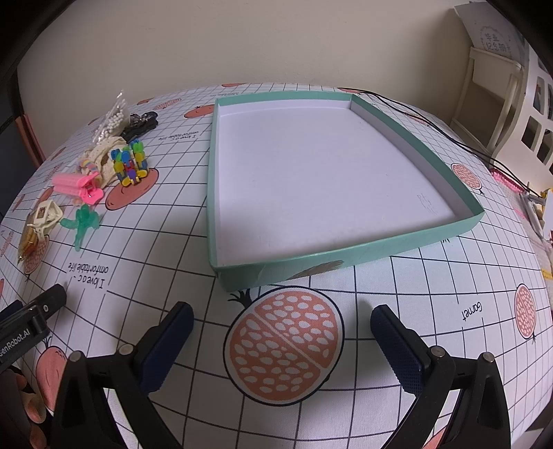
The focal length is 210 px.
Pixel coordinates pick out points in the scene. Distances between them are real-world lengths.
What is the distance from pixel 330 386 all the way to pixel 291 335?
36mm

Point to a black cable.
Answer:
(431, 121)

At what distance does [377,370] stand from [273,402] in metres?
0.06

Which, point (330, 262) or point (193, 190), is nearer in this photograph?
point (330, 262)

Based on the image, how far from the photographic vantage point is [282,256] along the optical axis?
0.13 meters

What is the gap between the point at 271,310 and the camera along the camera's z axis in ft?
0.38

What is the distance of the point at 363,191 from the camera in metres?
0.17

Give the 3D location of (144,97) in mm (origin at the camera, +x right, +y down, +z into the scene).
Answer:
(-428, -459, 446)

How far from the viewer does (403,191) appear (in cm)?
17.4

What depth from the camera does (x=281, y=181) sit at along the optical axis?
0.18 m

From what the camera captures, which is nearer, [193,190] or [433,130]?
[193,190]

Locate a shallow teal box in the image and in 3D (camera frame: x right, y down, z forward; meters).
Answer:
(345, 251), at (0.035, 0.004, 0.110)

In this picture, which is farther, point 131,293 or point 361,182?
point 361,182

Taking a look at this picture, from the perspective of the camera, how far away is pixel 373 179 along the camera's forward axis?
0.597ft

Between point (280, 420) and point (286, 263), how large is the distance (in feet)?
0.27

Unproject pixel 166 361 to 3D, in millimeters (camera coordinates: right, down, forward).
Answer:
(-49, 51, 72)

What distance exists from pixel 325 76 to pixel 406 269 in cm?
53.0

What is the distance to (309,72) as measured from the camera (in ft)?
1.34

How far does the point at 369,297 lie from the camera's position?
11.9cm
